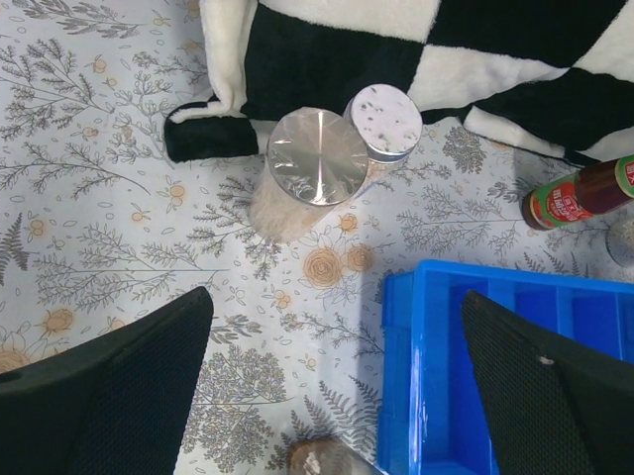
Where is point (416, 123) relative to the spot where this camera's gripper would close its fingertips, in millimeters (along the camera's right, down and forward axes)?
(67, -105, 163)

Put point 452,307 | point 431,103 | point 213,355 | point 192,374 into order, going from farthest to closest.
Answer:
point 452,307 → point 431,103 → point 213,355 → point 192,374

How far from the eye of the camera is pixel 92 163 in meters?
0.395

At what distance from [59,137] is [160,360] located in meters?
0.363

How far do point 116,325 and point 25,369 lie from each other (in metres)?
0.315

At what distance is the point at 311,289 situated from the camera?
1.381 ft

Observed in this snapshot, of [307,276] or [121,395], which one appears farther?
[307,276]

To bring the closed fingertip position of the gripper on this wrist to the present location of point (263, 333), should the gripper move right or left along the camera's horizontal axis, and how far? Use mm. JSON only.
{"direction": "left", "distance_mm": 57}

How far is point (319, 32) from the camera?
33.5 cm

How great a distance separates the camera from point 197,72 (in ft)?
1.435

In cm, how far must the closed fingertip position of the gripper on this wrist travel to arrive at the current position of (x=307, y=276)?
27.5

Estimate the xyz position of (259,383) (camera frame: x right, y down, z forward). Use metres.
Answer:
(-0.052, 0.134, 0.392)

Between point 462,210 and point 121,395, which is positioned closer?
point 121,395

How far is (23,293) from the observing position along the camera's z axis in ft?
1.186

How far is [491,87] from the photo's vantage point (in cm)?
39.7

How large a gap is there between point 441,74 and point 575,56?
117mm

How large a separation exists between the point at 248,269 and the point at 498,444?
321 mm

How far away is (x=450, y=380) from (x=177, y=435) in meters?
0.370

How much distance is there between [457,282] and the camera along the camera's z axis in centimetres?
41.8

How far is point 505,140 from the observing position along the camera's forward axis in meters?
0.509

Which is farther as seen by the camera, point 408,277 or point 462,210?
point 462,210

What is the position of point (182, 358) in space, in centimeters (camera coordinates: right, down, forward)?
(-3.8, 3.4, 12.2)

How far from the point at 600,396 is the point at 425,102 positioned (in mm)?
378

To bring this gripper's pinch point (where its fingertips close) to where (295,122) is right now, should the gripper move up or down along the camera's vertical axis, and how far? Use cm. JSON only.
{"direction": "up", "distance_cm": 9.6}

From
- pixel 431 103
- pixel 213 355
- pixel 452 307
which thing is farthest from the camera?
pixel 452 307

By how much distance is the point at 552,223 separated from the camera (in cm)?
47.3

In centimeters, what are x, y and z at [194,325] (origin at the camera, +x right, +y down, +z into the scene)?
(-3.7, 2.7, 13.2)
